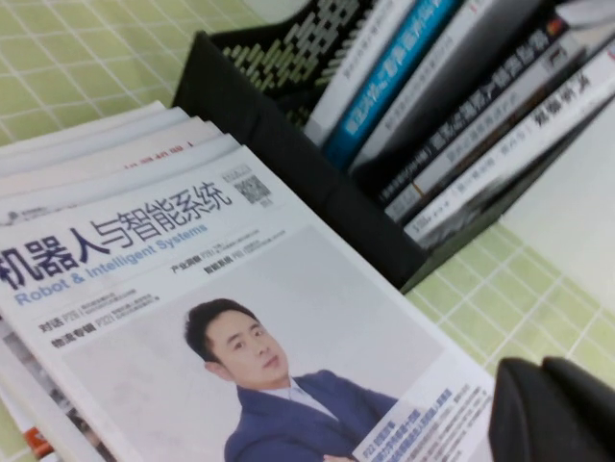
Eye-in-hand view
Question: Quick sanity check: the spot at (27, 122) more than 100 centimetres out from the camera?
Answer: No.

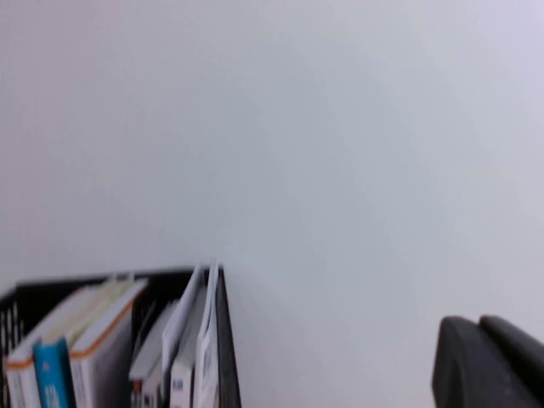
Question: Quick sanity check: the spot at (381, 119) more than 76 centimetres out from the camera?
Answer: No.

